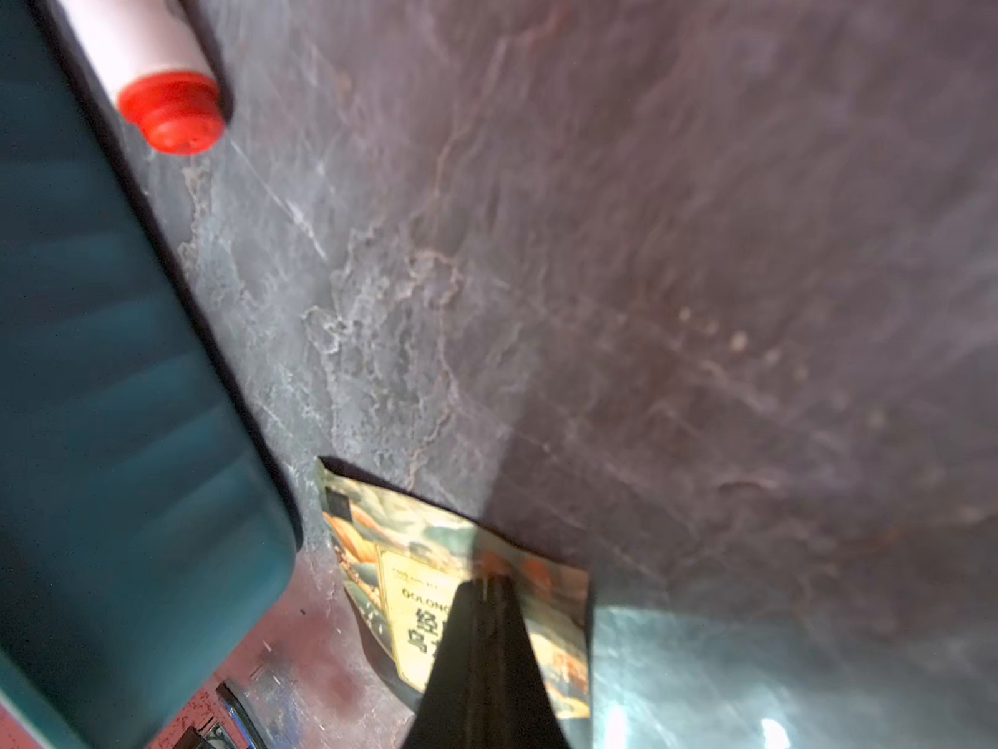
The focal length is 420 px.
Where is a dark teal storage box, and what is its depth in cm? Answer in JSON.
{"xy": [95, 534], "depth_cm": 9.1}
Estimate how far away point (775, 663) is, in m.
0.064
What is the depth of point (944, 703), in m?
0.053
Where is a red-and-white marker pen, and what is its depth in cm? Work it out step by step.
Location: (136, 37)
Endpoints: (104, 88), (198, 43)
Apparent span = √((198 − 104)² + (88 − 43)²) = 104 px
Physical span ≈ 1.6 cm
Depth = focal length × physical span / apparent span = 420 × 1.6 / 104 = 6.5 cm
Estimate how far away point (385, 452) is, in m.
0.099
